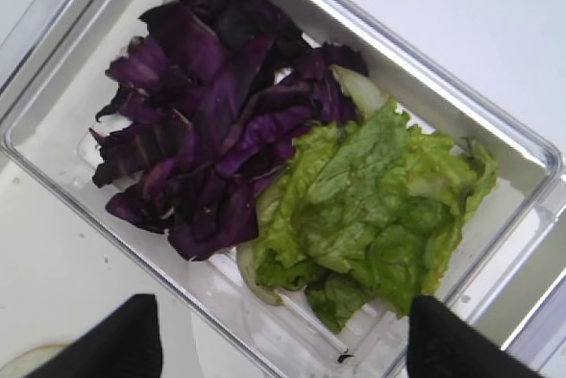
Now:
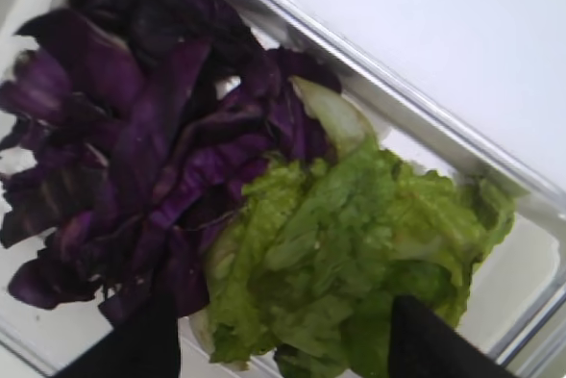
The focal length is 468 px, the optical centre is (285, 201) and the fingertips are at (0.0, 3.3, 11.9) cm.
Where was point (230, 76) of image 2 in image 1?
[283, 68]
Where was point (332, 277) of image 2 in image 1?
[359, 208]
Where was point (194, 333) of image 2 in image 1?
[240, 269]
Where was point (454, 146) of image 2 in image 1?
[453, 113]
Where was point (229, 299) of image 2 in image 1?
[275, 231]
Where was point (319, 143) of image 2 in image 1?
[350, 116]
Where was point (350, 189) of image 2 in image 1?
[375, 139]
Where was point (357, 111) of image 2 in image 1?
[380, 90]
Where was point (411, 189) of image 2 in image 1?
[420, 143]
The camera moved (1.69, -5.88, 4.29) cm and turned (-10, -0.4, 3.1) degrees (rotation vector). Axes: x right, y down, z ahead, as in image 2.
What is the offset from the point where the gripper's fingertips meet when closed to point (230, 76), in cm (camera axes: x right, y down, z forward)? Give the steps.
Match in image 1: (283, 68)
Lens distortion: small
Without the rotation = (283, 68) rotated by (10, 0.4, -3.1) degrees = (276, -26)
Parallax in y = -26 − 76 = -102 px
Pixels from centre = -26 − 201 = -227 px
Depth = (focal length × move down − pixels from centre × move ahead) / parallax = (468 × (-5.88) − (-227) × 4.29) / (-102) = (-2751.84 − (-973.83)) / (-102) = -1778.01 / (-102) = 17.4 cm
Right of the camera = (x − centre x) × depth / focal length = (230 − 285) × 17.4 / 468 = -2.0 cm
Down from the camera = (y − centre y) × depth / focal length = (76 − 201) × 17.4 / 468 = -4.6 cm
Offset = (right, down, depth) − fingertips = (-2.0, -4.6, 17.4) − (0.0, 3.3, 11.9) = (-2.0, -7.9, 5.5) cm
Would closing now pinch that exact spot? no
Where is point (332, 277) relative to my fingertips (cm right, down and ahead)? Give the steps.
Match in image 1: (359, 208)
Lens distortion: small
Without the rotation = (359, 208) rotated by (10, 0.4, -3.1) degrees = (361, 121)
Parallax in y = 121 − 277 = -156 px
Pixels from centre = 121 − 201 = -80 px
Depth = (focal length × move down − pixels from centre × move ahead) / parallax = (468 × (-5.88) − (-80) × 4.29) / (-156) = (-2751.84 − (-343.2)) / (-156) = -2408.64 / (-156) = 15.4 cm
Right of the camera = (x − centre x) × depth / focal length = (332 − 285) × 15.4 / 468 = 1.5 cm
Down from the camera = (y − centre y) × depth / focal length = (277 − 201) × 15.4 / 468 = 2.5 cm
Offset = (right, down, depth) − fingertips = (1.5, 2.5, 15.4) − (0.0, 3.3, 11.9) = (1.5, -0.8, 3.5) cm
Would closing now pinch that exact spot? no
